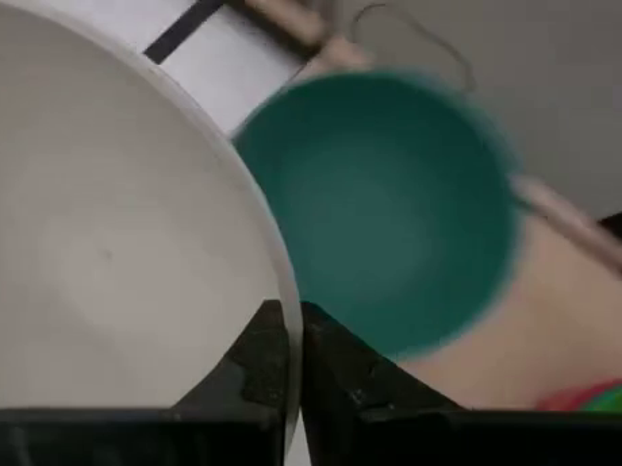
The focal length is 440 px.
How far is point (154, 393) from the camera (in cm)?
14.1
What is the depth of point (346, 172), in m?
0.284
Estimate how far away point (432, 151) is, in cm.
26.3
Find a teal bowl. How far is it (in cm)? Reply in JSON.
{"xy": [377, 161], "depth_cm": 27.8}
